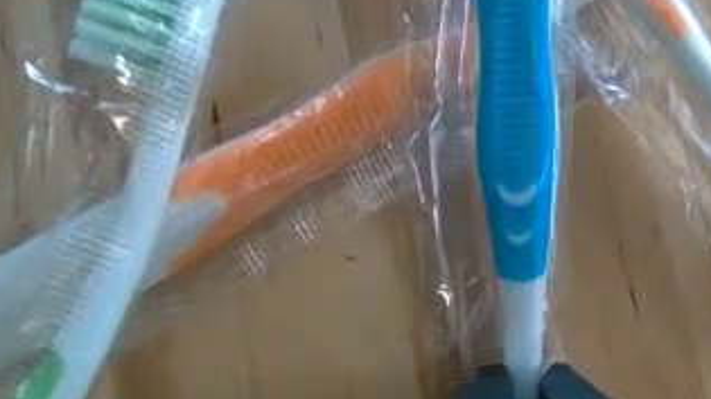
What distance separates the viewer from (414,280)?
11.0 centimetres

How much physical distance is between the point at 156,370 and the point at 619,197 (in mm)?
74

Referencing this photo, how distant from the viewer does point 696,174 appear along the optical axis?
0.11 meters

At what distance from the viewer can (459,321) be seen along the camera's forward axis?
108mm

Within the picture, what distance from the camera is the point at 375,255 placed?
11.1 centimetres

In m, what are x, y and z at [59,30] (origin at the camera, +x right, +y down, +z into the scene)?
(-0.044, -0.025, 0.121)

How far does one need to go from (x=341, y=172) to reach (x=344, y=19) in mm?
25

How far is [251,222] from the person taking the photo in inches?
4.44

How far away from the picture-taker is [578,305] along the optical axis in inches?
4.24

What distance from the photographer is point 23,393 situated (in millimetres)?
106

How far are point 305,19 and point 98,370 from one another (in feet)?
0.20

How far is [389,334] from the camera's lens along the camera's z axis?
0.354ft

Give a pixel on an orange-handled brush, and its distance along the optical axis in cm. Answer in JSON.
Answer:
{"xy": [271, 179], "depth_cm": 11.2}

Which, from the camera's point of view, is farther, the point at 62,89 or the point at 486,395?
the point at 62,89

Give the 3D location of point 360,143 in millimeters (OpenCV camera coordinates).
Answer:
(1, -8, 114)

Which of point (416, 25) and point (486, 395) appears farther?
point (416, 25)

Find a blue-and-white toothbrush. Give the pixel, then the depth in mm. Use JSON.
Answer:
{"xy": [511, 111], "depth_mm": 100}

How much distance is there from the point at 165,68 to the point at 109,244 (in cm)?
2.5

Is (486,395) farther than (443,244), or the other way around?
(443,244)
